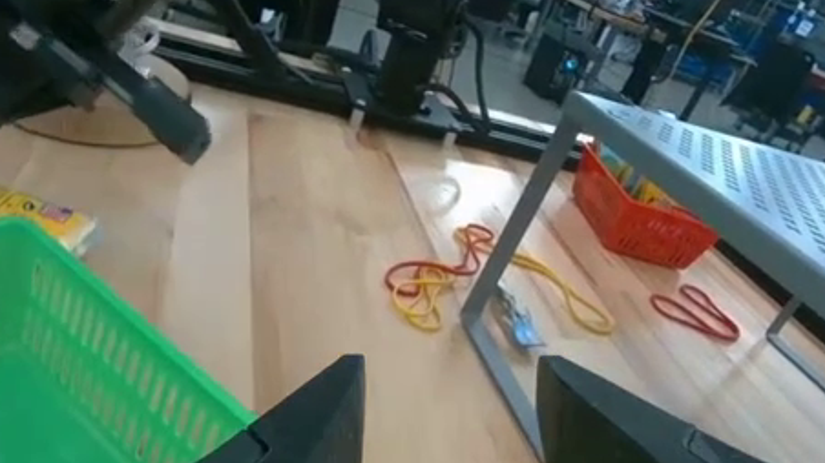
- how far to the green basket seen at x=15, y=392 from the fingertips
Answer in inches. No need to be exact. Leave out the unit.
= 8
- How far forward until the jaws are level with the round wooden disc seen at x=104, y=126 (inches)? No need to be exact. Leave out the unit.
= 13
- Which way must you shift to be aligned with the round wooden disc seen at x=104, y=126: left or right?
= left
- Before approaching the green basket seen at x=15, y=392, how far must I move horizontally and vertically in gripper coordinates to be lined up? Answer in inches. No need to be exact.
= left by 7, down by 3
